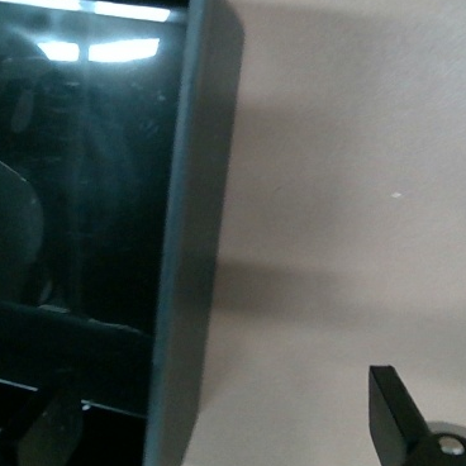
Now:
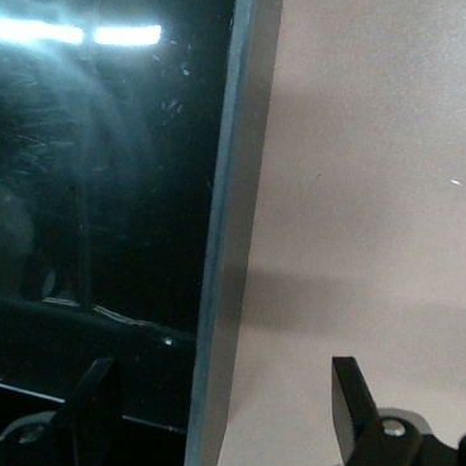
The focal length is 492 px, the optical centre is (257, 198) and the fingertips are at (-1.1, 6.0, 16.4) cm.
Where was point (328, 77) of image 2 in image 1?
[285, 102]
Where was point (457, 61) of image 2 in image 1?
[396, 90]
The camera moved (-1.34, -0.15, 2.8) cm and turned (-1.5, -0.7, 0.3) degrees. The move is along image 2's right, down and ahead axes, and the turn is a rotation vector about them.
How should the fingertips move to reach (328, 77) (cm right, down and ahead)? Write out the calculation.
In image 1: (285, 102)
Lens distortion: small
Corrected for the turn = (285, 102) rotated by (1.5, 0.7, -0.3) degrees = (291, 88)
Shift in x = 291 - 328 = -37 px
Pixels from centre = 291 - 257 = 34 px
Depth = (focal length * move right - pixels from centre * move ahead) / shift = (492 * (-1.34) - 34 * 2.8) / (-37) = (-659.28 - 95.2) / (-37) = -754.48 / (-37) = 20.4 cm
Right of the camera = (x - centre x) * depth / focal length = (328 - 257) * 20.4 / 492 = 2.9 cm
Down from the camera = (y - centre y) * depth / focal length = (77 - 198) * 20.4 / 492 = -5.0 cm
Offset = (right, down, depth) - fingertips = (2.9, -5.0, 20.4) - (-1.1, 6.0, 16.4) = (4.0, -11.0, 4.0) cm
If I closed now, would that point be between the fingertips? no
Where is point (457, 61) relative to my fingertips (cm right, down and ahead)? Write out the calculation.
In image 1: (396, 90)
Lens distortion: small
Corrected for the turn = (396, 90) rotated by (1.5, 0.7, -0.3) degrees = (403, 75)
Shift in x = 403 - 457 = -54 px
Pixels from centre = 403 - 257 = 146 px
Depth = (focal length * move right - pixels from centre * move ahead) / shift = (492 * (-1.34) - 146 * 2.8) / (-54) = (-659.28 - 408.8) / (-54) = -1068.08 / (-54) = 19.8 cm
Right of the camera = (x - centre x) * depth / focal length = (457 - 257) * 19.8 / 492 = 8.0 cm
Down from the camera = (y - centre y) * depth / focal length = (61 - 198) * 19.8 / 492 = -5.5 cm
Offset = (right, down, depth) - fingertips = (8.0, -5.5, 19.8) - (-1.1, 6.0, 16.4) = (9.1, -11.5, 3.4) cm
If I closed now, would that point be between the fingertips? no
